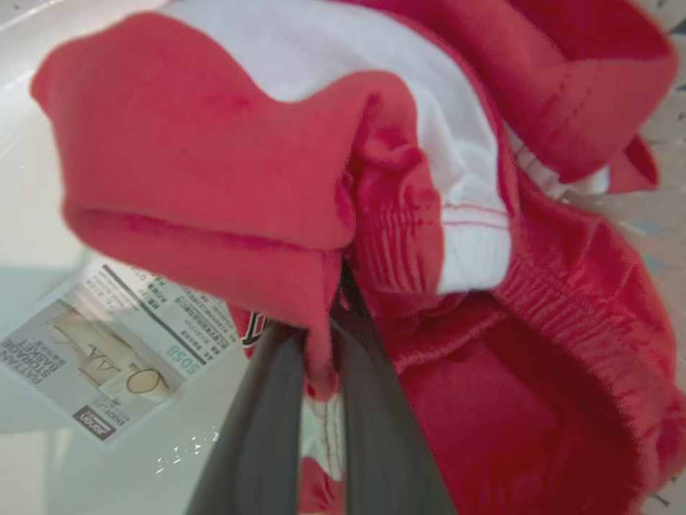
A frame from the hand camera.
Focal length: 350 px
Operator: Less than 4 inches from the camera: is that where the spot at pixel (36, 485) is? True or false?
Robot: False.
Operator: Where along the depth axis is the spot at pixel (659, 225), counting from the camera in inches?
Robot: 3.9
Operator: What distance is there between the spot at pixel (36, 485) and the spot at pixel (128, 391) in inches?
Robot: 2.2
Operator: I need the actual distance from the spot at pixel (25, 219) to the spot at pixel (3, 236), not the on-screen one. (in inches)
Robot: 0.4
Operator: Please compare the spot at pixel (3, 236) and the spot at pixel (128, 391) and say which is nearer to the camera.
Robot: spot at pixel (3, 236)
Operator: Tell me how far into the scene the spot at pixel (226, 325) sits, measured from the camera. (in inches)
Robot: 5.7
